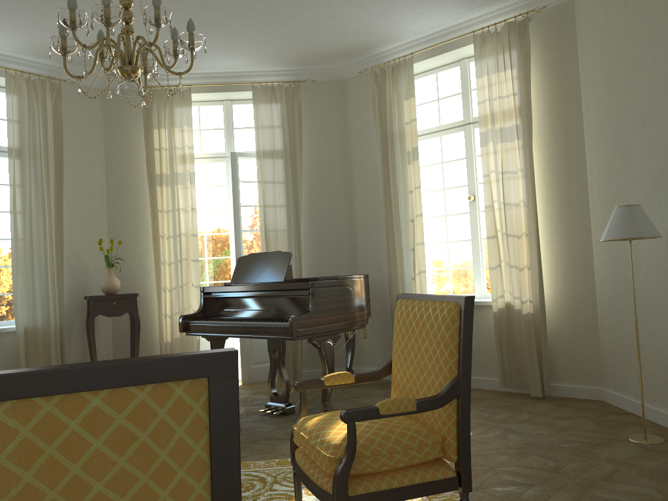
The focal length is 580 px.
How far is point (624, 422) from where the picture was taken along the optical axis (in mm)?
4241

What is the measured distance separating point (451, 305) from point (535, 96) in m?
3.60

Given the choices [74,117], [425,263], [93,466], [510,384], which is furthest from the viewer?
[74,117]

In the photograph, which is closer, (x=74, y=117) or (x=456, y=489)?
(x=456, y=489)

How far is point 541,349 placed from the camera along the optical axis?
5142 mm

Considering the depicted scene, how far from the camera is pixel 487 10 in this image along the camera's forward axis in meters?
5.46

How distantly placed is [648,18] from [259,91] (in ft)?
13.1

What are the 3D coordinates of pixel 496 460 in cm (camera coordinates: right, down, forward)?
(100, 130, 358)

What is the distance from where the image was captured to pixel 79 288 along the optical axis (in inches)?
250

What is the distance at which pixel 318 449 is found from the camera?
7.46ft

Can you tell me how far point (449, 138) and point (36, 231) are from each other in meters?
4.41

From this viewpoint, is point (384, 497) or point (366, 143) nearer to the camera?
point (384, 497)

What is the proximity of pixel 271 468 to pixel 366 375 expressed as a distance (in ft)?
3.99

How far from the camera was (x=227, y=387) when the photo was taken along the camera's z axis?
996 millimetres

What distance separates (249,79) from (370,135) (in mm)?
1572

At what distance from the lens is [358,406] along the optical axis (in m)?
5.24

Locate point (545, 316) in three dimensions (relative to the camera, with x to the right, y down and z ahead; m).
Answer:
(1.87, 0.58, 5.13)

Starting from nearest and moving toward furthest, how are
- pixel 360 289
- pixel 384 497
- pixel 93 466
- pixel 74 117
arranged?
pixel 93 466
pixel 384 497
pixel 360 289
pixel 74 117

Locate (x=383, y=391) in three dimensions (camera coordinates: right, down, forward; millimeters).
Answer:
(500, 1416, 5801)

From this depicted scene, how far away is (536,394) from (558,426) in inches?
35.5

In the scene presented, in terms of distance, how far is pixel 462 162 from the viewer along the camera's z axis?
617 centimetres

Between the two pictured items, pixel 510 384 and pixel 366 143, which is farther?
pixel 366 143

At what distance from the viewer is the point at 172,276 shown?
21.2 feet
